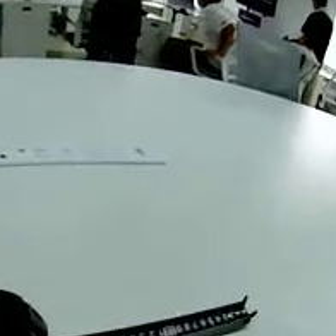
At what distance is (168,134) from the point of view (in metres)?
0.737

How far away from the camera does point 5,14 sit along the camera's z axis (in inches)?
107.60

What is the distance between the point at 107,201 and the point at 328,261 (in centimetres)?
36.6

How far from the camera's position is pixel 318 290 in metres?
0.471

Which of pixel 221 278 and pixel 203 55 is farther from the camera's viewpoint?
pixel 203 55

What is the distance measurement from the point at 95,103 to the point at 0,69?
0.292m

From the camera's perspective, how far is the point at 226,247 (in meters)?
0.476

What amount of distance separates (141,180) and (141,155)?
8.3 cm

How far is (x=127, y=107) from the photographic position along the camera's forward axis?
0.803m

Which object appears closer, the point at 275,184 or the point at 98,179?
the point at 98,179

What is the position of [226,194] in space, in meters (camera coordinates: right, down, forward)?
(0.098, 0.040, 0.600)

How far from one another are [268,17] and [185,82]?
3729 mm

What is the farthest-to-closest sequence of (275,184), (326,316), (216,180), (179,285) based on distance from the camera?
1. (275,184)
2. (216,180)
3. (326,316)
4. (179,285)

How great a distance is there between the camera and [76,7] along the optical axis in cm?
307.9

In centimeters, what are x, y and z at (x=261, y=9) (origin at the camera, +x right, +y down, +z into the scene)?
(127.7, -196.8, 416.5)

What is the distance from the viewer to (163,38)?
379.9 cm

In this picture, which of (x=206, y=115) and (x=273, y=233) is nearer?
(x=273, y=233)

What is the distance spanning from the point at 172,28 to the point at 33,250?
3.861 meters

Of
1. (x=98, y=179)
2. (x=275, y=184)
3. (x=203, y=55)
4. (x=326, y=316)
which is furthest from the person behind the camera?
(x=203, y=55)

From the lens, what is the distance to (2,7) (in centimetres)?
269.5

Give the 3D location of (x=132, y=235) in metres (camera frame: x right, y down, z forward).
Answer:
(-0.042, 0.081, 0.434)

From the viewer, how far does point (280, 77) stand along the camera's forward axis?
1691 millimetres

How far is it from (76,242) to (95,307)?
0.298 feet
